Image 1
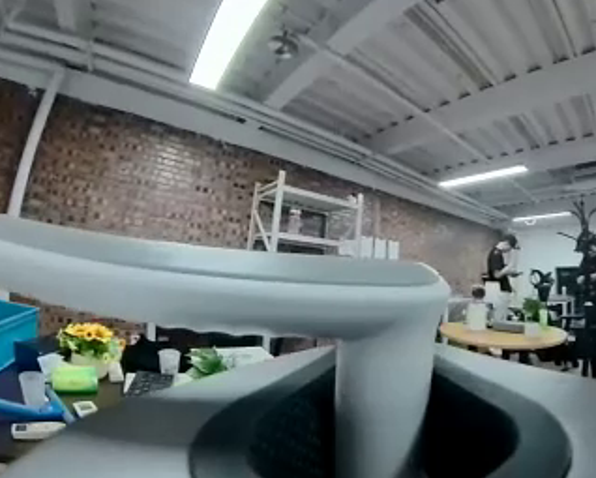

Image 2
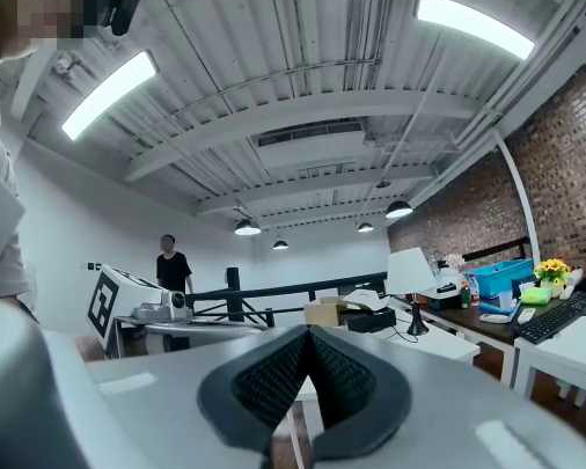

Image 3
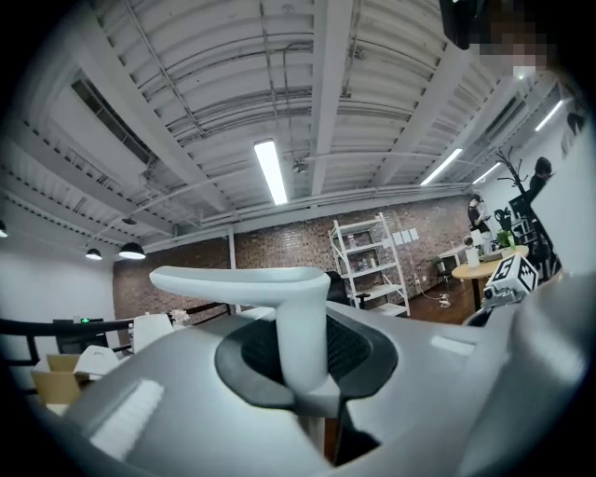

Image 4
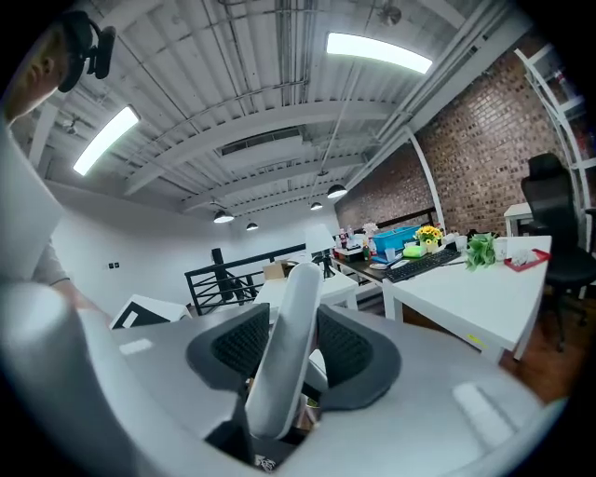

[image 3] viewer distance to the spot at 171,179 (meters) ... 1.79
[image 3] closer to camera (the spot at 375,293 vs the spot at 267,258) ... spot at 375,293
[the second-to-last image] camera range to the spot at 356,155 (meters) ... 1.76
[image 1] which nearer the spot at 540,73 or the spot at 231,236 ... spot at 540,73
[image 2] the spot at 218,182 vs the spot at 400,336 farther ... spot at 218,182
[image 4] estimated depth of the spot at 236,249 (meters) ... 5.39
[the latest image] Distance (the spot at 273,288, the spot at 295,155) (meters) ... 2.55
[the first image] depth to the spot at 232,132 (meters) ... 3.00
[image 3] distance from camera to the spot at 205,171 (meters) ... 1.95
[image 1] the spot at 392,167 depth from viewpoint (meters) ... 3.66
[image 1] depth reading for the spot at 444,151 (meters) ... 3.65
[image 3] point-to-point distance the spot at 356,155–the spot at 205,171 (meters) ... 2.35
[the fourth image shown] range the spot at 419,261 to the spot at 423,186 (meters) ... 2.61
